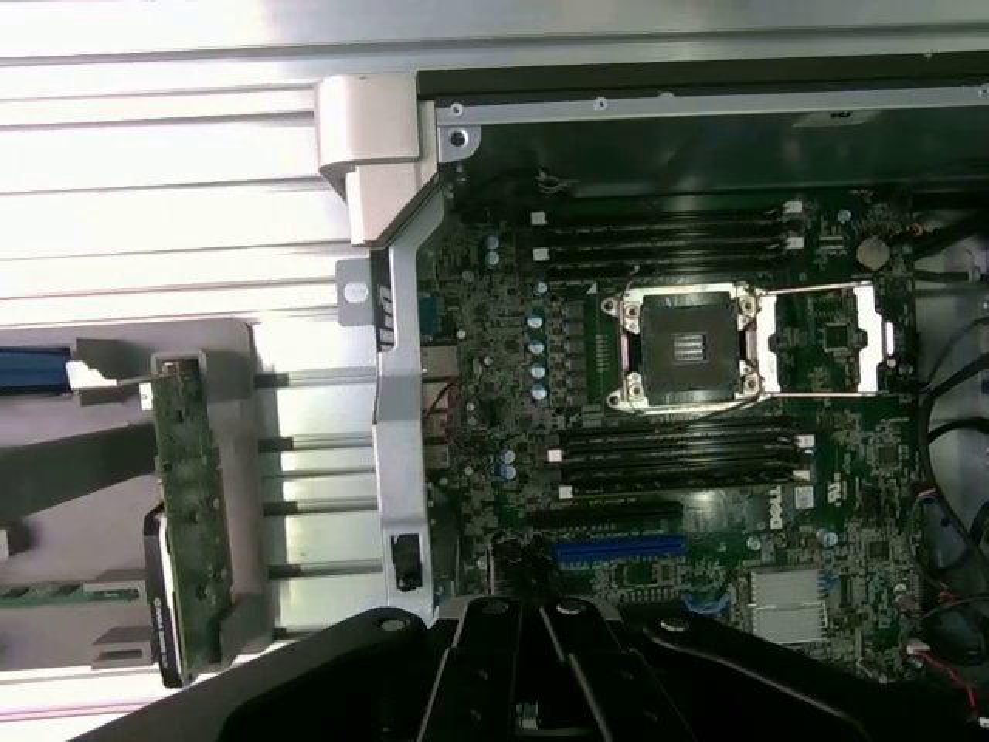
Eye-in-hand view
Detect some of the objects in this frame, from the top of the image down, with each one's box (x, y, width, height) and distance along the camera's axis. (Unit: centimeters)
green motherboard: [419, 190, 500, 489]; 35.9 cm
blue plastic part: [419, 294, 23, 43]; 35.1 cm
blue plastic part: [553, 535, 135, 29]; 36.2 cm
blue plastic part: [681, 592, 50, 23]; 36.4 cm

